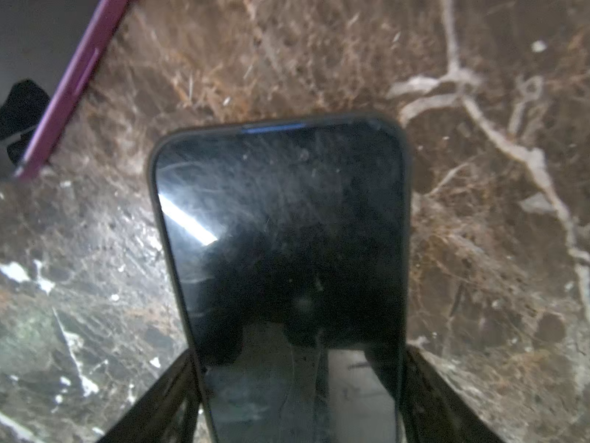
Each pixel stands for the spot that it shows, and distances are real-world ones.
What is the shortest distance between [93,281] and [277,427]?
0.09 meters

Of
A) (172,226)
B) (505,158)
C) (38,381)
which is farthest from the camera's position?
(38,381)

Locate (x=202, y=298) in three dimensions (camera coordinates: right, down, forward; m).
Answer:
(-0.029, 0.023, 0.078)

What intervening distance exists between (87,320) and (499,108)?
18.8 cm

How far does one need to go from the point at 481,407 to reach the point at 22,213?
0.727ft

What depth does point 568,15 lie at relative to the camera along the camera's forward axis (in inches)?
3.36

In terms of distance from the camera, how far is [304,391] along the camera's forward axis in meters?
0.09

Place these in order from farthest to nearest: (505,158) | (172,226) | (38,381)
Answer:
(38,381)
(505,158)
(172,226)

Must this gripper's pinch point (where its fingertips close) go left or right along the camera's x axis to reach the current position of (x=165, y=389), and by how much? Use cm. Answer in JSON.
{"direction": "left", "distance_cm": 3.9}

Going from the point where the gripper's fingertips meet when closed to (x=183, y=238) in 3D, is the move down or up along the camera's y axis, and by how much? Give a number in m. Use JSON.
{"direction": "up", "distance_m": 0.045}

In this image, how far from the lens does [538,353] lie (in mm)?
115

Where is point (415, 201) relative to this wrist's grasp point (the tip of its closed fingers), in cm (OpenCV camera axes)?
(4.8, -5.7, 0.5)

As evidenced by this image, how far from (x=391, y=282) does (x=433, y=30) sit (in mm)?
85

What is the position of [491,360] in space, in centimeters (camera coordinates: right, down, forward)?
(9.4, 6.2, 11.6)

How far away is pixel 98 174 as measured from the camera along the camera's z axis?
0.320ft

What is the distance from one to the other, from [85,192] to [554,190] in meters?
0.19

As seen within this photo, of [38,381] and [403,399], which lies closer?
[403,399]

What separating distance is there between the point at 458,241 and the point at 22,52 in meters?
0.17

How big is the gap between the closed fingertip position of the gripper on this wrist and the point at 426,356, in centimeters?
6.4

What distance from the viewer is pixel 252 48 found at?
0.289 ft

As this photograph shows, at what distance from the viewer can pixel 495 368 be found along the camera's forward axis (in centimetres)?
11.7

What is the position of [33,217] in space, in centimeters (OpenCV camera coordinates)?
(-10.4, -0.1, 10.1)

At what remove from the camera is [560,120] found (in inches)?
3.66

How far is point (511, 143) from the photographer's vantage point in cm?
9.5

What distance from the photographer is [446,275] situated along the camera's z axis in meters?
0.11

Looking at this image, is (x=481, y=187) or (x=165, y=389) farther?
(x=481, y=187)
